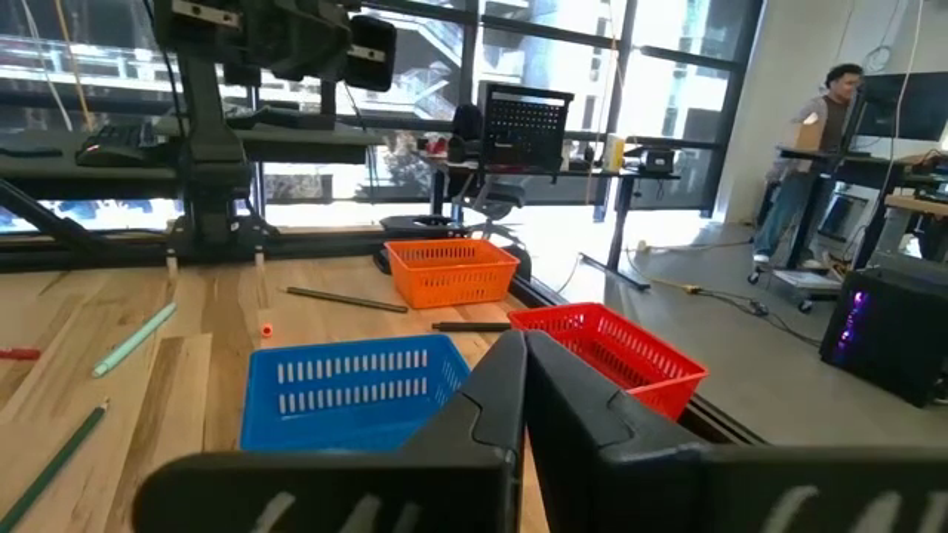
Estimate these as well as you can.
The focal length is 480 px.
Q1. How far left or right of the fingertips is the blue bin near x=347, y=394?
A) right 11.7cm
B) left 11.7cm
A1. B

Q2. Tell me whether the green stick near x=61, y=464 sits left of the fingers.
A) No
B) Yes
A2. B

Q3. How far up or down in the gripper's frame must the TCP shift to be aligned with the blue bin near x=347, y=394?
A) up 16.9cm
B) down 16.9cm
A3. B

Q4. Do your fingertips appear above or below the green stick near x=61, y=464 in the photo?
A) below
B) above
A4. B

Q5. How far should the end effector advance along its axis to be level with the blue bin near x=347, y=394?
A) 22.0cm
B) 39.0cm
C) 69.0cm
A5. A

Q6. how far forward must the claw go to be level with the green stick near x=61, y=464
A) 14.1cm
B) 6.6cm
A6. A

